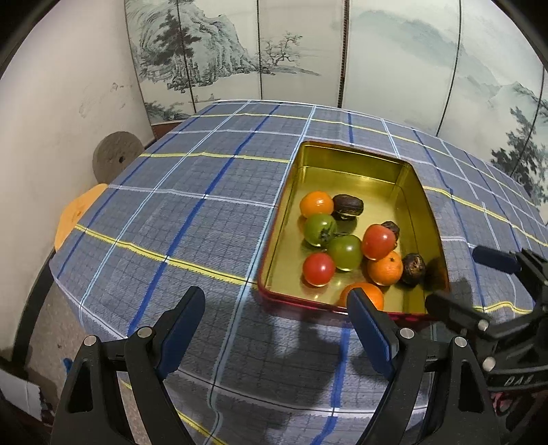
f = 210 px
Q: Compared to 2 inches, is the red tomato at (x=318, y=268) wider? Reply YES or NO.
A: NO
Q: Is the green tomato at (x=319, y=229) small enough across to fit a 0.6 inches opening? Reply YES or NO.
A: NO
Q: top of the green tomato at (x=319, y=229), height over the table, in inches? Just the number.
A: 1.4
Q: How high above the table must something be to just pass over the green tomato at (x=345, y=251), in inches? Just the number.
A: 1.3
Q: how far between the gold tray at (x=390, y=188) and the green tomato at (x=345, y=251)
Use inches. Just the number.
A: 6.9
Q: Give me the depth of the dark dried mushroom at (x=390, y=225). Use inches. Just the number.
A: 7.9
